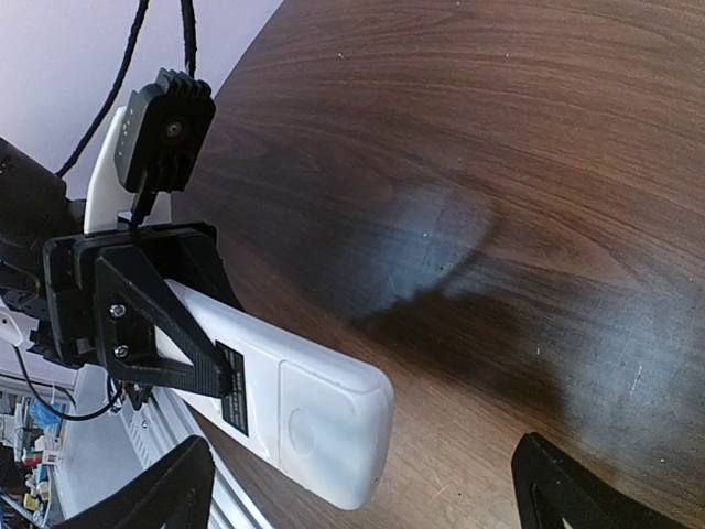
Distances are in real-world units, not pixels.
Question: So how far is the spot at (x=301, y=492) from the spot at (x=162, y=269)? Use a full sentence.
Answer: The spot at (x=162, y=269) lies at a distance from the spot at (x=301, y=492) of about 18.6 centimeters.

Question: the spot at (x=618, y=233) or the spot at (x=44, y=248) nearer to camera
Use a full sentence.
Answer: Weighing the spot at (x=618, y=233) against the spot at (x=44, y=248) for camera distance, the nearer is the spot at (x=44, y=248).

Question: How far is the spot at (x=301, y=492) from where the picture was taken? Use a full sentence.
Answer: Along the camera's viewing axis, the spot at (x=301, y=492) is 23.5 centimeters out.

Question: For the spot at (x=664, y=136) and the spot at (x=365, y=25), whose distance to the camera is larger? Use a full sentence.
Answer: Looking at the spot at (x=664, y=136) and the spot at (x=365, y=25), the one further back is the spot at (x=365, y=25).

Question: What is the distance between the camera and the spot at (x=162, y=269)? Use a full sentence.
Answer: Judging by eye, the spot at (x=162, y=269) is 16.7 centimeters from the camera.

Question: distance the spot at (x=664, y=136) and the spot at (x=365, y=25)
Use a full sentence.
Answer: The vector from the spot at (x=664, y=136) to the spot at (x=365, y=25) has a length of 33.7 centimeters.

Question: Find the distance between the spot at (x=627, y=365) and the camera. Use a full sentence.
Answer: The depth at the spot at (x=627, y=365) is 15.2 centimeters.

